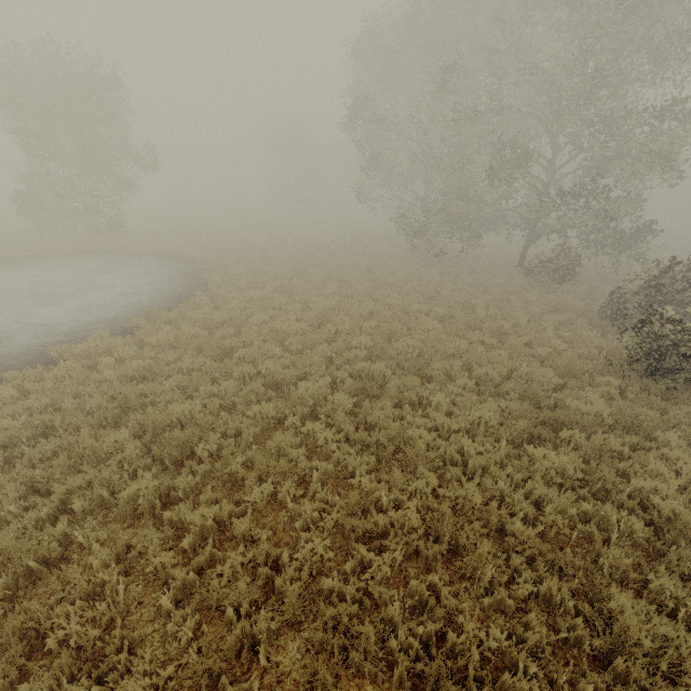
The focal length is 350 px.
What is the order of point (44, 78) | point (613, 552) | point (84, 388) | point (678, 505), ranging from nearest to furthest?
1. point (613, 552)
2. point (678, 505)
3. point (84, 388)
4. point (44, 78)

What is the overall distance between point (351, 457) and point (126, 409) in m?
5.17

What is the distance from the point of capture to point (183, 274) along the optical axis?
1894 cm

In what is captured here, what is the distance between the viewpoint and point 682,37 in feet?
43.4

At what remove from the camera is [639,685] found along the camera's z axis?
12.1ft

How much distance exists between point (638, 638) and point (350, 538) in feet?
11.6

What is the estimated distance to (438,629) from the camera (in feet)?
13.6

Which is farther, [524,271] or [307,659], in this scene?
[524,271]

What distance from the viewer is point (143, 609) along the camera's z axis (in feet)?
13.9

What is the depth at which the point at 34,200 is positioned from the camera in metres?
22.2

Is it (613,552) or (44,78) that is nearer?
(613,552)

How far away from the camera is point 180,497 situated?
5.62 meters

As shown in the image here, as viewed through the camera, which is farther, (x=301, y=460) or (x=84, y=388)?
(x=84, y=388)

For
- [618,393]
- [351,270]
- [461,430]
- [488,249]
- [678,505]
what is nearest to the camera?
[678,505]

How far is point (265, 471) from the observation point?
583 centimetres

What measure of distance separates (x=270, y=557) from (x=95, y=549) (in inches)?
92.6

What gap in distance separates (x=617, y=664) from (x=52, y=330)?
15.5 meters

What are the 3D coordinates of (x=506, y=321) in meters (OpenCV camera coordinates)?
(6.27, -0.94, 13.41)

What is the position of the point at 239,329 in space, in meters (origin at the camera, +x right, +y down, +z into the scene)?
(-3.60, -0.53, 11.70)

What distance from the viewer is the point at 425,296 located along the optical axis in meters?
16.2

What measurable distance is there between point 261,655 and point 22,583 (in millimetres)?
3310

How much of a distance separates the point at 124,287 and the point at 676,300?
2261 cm
